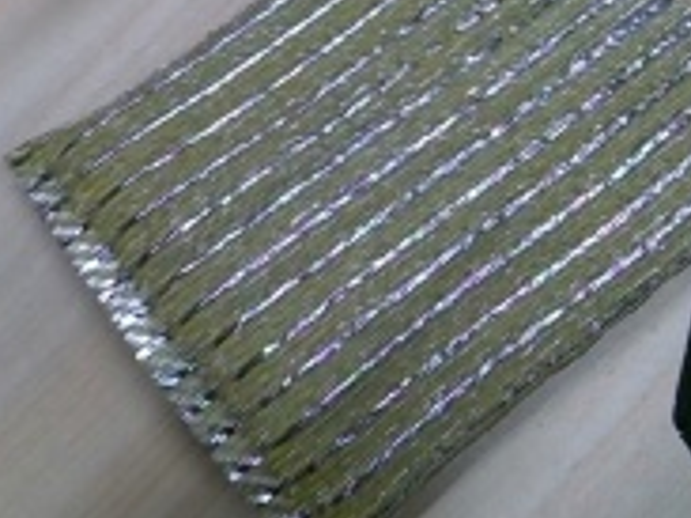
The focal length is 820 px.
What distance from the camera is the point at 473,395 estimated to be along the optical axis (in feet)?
0.508

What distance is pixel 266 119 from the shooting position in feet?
0.528

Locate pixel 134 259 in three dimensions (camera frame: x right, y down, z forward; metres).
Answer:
(-0.040, 0.000, 0.151)

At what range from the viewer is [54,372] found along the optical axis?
148mm

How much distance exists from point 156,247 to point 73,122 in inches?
1.23

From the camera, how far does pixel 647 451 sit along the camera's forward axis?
0.524ft

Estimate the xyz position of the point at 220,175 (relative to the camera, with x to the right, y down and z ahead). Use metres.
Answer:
(-0.025, -0.016, 0.157)

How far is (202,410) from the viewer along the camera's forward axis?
0.484 feet

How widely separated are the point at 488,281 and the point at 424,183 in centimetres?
2.2

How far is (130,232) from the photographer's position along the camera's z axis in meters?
0.152

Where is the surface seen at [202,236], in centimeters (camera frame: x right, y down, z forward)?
(-2.8, -0.4, 15.4)

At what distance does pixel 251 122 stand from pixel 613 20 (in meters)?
0.075

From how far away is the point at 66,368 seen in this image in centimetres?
14.8

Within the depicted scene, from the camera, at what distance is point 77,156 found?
0.154 meters

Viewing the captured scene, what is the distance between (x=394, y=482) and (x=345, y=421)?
0.043 feet

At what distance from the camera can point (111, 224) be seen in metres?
0.152

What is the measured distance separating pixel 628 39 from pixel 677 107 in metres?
0.016
